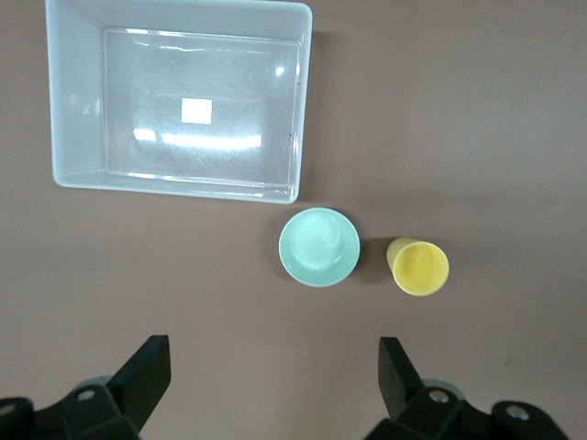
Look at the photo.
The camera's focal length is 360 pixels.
**tcp to the yellow cup along the approach axis, how far
Answer in centimeters. Tell me briefly.**
About 37.7 cm.

**What about the mint-green bowl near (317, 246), within 60 cm of the jaw tips?**
Yes

